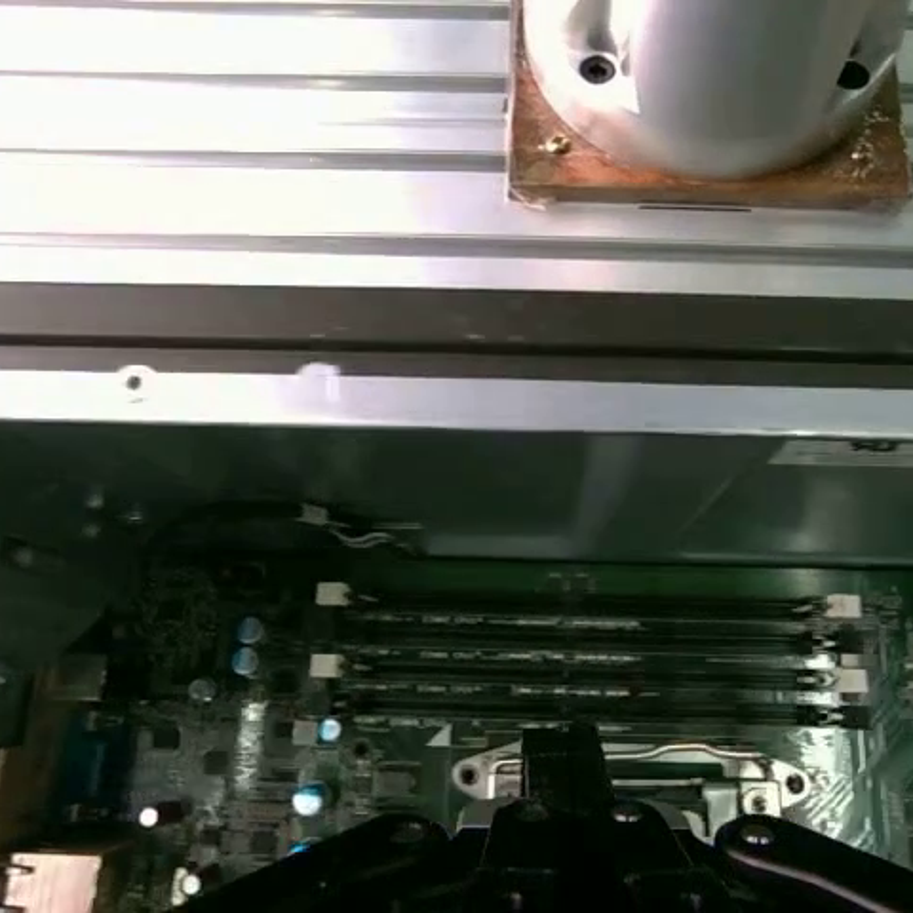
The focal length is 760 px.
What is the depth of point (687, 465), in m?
0.14
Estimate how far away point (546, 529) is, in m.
0.20
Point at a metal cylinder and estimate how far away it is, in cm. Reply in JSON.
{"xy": [685, 86], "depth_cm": 25.9}
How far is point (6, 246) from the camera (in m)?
0.30
